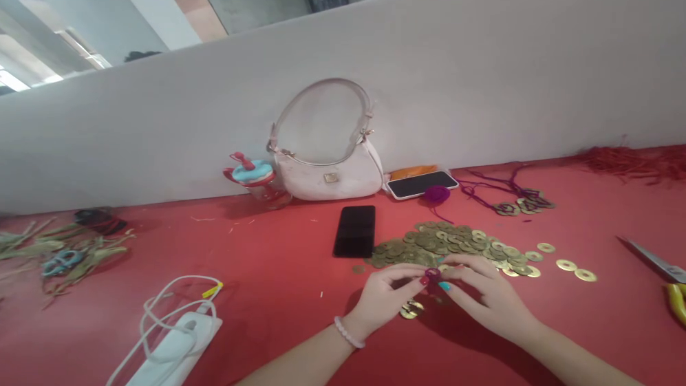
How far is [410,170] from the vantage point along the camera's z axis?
21.63 inches

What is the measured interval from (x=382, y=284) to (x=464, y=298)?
95 millimetres

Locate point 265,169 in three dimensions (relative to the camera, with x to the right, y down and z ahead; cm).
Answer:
(-17.2, -6.8, 49.0)

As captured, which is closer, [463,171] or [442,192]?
[442,192]

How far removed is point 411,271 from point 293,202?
1.278ft

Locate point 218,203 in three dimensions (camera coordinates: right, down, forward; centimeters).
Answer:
(-38.0, 4.5, 66.7)

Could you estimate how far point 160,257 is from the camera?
507 millimetres

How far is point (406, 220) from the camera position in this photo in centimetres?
44.1

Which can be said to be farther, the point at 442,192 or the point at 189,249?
the point at 189,249

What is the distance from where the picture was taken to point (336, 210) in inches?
20.06

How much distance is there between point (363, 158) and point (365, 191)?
10.5 centimetres

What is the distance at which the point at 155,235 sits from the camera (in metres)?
0.591

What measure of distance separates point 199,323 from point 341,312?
0.721 feet

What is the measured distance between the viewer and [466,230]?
1.288 ft

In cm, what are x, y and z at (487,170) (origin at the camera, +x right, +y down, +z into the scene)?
(35.4, -7.2, 52.6)

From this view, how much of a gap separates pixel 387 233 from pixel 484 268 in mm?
188

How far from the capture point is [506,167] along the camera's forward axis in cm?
52.3

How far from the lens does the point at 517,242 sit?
0.355 metres

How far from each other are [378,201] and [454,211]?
162 mm

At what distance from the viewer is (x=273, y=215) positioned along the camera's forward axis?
55.4 cm
